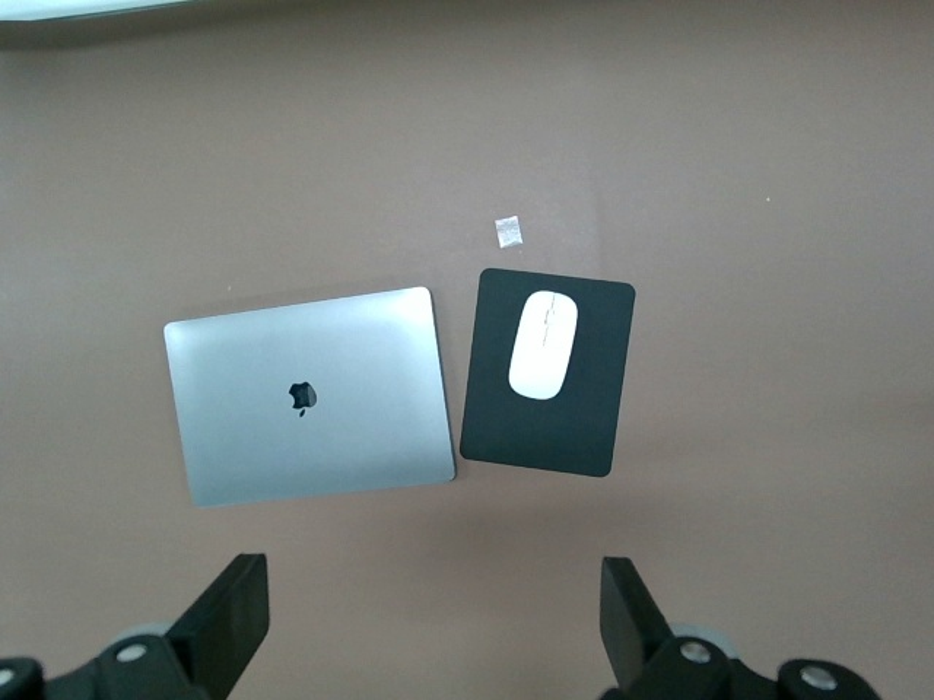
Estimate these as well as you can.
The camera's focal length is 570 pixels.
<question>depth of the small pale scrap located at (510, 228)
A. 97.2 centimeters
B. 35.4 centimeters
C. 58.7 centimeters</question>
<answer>C.</answer>
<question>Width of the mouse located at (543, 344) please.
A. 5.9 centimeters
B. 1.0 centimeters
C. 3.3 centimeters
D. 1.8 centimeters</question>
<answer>A.</answer>
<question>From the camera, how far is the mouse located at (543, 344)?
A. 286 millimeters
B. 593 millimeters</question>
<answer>B.</answer>
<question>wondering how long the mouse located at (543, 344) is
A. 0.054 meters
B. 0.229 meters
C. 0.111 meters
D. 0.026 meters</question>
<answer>C.</answer>
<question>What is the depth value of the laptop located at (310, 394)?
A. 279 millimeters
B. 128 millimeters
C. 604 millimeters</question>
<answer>C.</answer>
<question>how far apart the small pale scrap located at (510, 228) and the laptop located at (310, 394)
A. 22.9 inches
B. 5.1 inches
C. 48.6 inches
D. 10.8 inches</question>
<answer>D.</answer>
